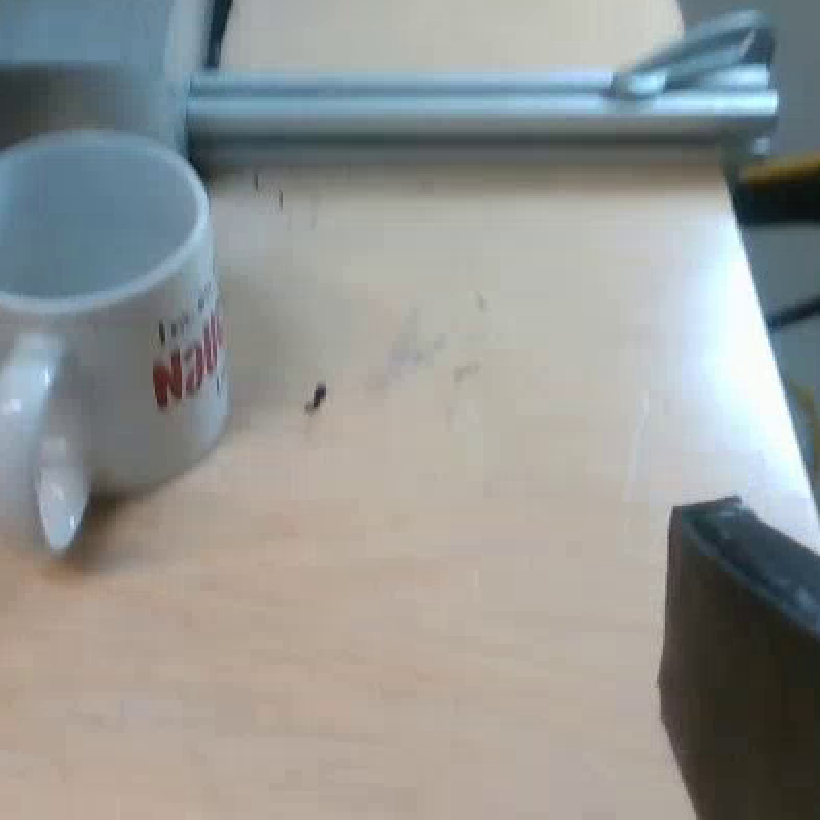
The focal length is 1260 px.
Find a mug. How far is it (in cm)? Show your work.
Location: (75, 236)
Endpoints: (57, 134), (122, 492)
Apparent size = √((122 − 57)² + (492 − 134)²) = 364 px
True size ≈ 12.0 cm
Distance = focal length × true size ÷ apparent size = 1260 × 12.0 ÷ 364 = 41.5 cm
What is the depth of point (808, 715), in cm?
8.7
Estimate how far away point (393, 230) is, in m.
0.519
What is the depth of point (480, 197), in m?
0.531
